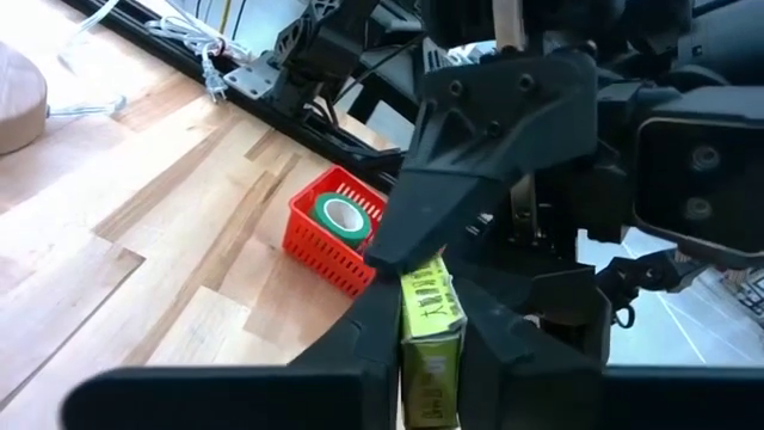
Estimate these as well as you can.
What's the horizontal offset of the red basket at (322, 244) from the tool tip in this view, in mm?

71 mm to the left

What distance along the pointing axis separates the jaws from the red basket at (322, 244), in mm?

About 242 mm

